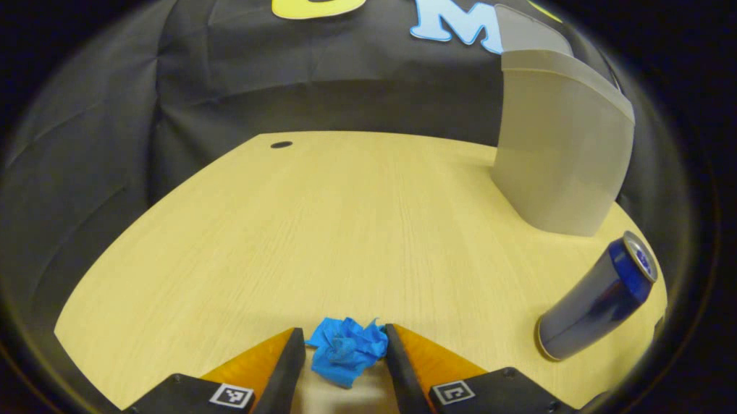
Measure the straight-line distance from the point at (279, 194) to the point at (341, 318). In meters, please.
~0.234 m

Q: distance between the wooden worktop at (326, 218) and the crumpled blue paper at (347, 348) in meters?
~0.190 m

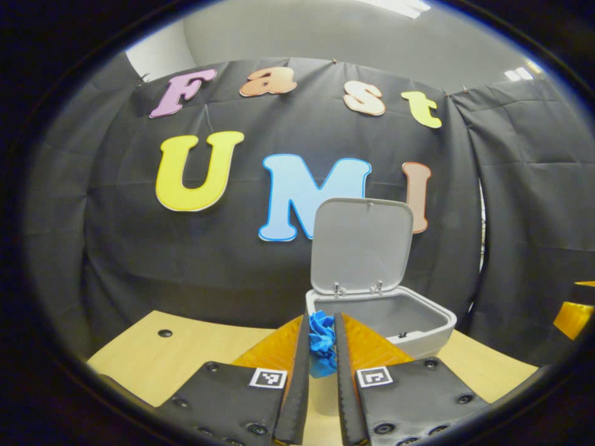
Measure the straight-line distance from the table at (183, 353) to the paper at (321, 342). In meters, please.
~0.596 m

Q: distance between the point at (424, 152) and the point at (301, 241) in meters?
~0.712 m

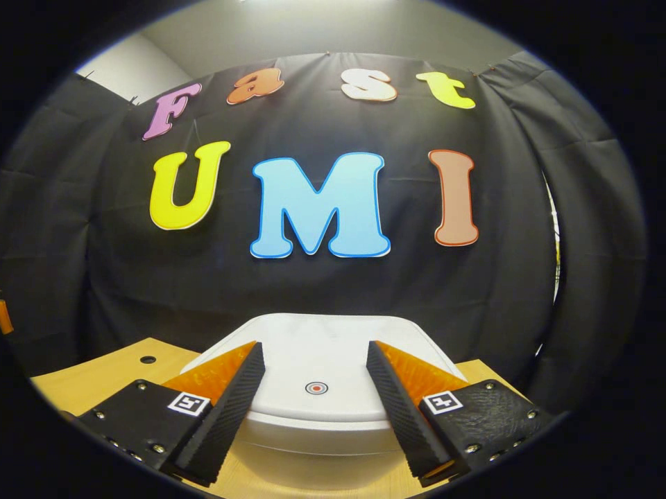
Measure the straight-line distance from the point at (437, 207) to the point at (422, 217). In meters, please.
~0.057 m

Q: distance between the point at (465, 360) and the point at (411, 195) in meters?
~0.617 m

